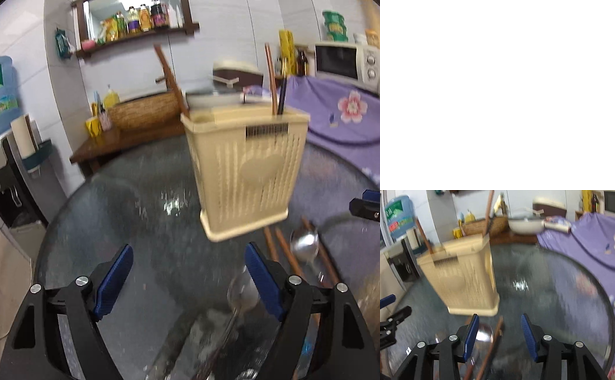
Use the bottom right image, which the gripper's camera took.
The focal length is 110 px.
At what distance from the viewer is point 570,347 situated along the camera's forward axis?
62mm

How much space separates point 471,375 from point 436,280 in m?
0.195

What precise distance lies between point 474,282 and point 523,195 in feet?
3.642

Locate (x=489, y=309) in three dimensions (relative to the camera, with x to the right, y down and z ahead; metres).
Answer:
(-0.019, 0.055, 0.246)

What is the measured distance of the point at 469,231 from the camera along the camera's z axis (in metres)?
0.766

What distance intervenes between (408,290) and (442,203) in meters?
0.909

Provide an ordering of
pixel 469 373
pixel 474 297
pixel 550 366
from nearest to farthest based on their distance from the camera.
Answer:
pixel 550 366
pixel 469 373
pixel 474 297

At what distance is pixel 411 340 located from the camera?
21.1 cm

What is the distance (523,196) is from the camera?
32.51 inches

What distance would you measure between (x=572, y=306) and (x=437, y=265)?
0.303 metres

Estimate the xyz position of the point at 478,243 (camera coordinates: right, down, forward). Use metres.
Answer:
(-0.038, -0.084, 0.215)

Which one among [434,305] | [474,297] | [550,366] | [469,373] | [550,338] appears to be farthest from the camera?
[434,305]

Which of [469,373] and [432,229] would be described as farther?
[432,229]

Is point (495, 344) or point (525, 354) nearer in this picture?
point (525, 354)

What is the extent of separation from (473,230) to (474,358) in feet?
2.589

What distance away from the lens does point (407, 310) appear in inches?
5.46

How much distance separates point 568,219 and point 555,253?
2.736ft

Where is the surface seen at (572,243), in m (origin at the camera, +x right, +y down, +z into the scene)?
(0.446, -0.253, 0.534)

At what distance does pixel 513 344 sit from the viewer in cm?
18.7

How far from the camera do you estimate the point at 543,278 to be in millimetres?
324

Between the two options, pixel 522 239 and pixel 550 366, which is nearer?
pixel 550 366

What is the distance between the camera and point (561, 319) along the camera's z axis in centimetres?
20.5

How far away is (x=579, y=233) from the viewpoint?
0.513m
